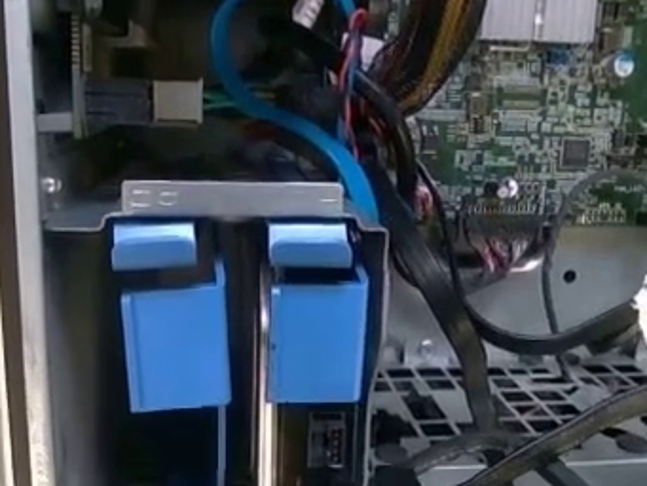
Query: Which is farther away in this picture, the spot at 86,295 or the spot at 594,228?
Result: the spot at 594,228
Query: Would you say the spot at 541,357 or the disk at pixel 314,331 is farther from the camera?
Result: the spot at 541,357
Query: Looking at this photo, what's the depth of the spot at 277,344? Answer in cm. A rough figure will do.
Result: ~16 cm
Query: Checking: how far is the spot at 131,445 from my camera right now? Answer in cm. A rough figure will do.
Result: ~28 cm
